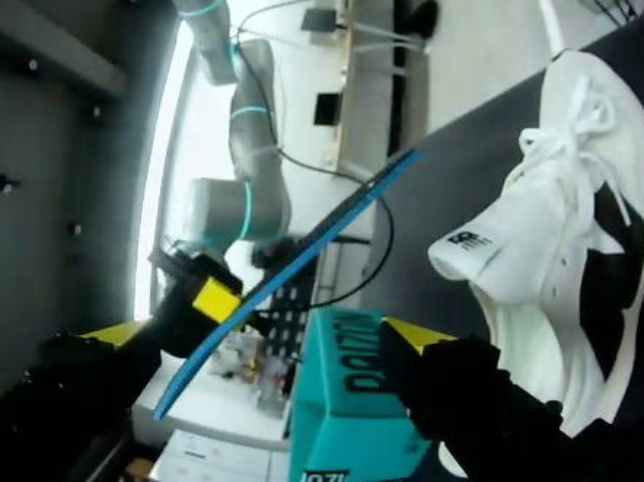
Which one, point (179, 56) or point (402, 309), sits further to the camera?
point (179, 56)

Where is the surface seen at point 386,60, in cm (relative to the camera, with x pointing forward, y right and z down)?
(304.2, 82.4, -201.6)

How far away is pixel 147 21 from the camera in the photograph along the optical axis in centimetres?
242.3

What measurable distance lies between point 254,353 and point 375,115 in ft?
9.727

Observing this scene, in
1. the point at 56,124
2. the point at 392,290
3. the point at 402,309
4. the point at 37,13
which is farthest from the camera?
the point at 56,124

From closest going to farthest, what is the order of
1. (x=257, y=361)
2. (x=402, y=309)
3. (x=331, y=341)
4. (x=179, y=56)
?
(x=331, y=341), (x=402, y=309), (x=179, y=56), (x=257, y=361)

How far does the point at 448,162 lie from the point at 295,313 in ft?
8.680

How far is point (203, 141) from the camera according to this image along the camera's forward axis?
302.3 cm

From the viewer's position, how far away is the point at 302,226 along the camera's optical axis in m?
3.167

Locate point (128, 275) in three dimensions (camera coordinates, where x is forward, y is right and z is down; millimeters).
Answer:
(2708, -1953, 413)

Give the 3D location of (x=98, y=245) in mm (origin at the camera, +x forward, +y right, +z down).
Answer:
(2733, -2422, 114)

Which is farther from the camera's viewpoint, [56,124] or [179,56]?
[179,56]

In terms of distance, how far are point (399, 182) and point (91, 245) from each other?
133.16 inches

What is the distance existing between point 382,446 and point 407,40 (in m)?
3.173

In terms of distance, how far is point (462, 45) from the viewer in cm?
169.6

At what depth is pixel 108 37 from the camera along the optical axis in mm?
2137

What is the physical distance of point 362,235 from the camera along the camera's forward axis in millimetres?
3248

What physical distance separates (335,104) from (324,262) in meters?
1.515

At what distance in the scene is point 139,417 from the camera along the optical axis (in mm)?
2793

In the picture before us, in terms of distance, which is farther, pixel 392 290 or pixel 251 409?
pixel 251 409

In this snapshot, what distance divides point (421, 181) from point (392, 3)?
12.407 feet

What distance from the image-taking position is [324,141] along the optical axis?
306.2 cm

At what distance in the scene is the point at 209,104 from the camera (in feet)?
9.723
